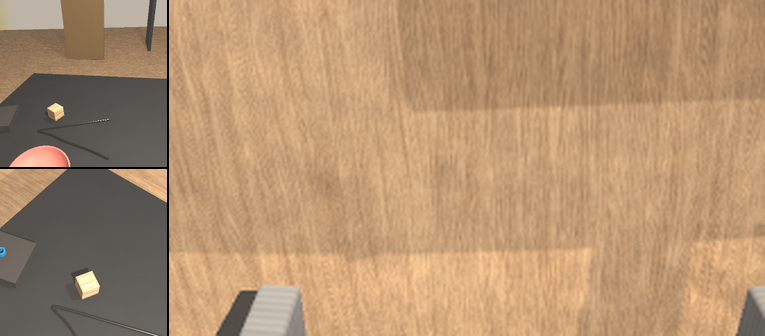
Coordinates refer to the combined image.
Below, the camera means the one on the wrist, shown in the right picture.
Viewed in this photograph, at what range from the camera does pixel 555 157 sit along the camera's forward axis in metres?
1.049

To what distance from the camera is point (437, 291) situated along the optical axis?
1.166 metres

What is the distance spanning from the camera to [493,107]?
3.332ft

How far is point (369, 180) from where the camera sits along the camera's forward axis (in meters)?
1.075

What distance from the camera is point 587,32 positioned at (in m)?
0.962

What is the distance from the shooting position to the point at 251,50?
0.985m

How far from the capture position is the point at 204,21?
0.966 m

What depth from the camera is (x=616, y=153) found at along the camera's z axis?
41.08 inches
